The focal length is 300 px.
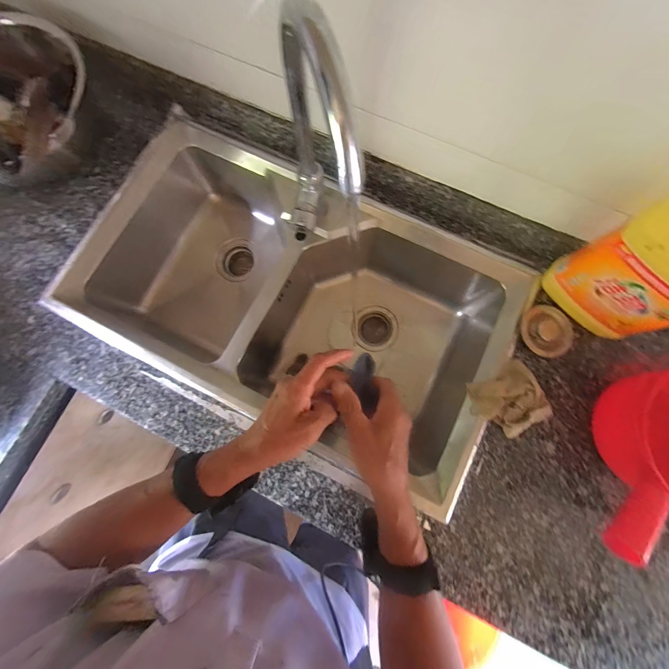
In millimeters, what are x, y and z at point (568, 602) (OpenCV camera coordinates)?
(335, 385, 425)

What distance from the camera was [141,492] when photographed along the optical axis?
30.7cm

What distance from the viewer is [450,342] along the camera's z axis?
2.191 ft

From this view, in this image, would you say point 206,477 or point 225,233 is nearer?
point 206,477

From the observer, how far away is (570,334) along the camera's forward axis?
484mm

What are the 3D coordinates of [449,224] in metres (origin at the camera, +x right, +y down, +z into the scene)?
(0.211, -0.201, 0.542)

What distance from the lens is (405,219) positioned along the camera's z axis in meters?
0.55

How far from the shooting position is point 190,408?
0.49 metres

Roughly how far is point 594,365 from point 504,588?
37.1 cm

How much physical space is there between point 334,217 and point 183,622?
63.3 centimetres

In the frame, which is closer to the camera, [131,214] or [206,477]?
[206,477]

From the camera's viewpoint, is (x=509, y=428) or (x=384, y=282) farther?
(x=384, y=282)

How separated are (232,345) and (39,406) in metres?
0.32

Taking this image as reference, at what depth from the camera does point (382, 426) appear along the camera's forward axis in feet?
1.10

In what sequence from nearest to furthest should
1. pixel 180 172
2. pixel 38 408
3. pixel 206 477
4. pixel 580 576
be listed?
pixel 206 477, pixel 580 576, pixel 38 408, pixel 180 172

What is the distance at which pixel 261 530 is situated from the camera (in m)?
0.57

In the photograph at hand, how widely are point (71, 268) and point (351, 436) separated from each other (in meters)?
0.58

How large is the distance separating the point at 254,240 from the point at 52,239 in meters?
0.37

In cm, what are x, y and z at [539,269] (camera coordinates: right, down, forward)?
(35.9, -11.4, 51.9)

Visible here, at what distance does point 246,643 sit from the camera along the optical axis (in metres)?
0.24

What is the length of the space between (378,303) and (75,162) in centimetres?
66.2

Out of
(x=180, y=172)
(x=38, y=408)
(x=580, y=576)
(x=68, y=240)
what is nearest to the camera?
(x=580, y=576)

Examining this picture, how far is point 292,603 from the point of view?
332mm
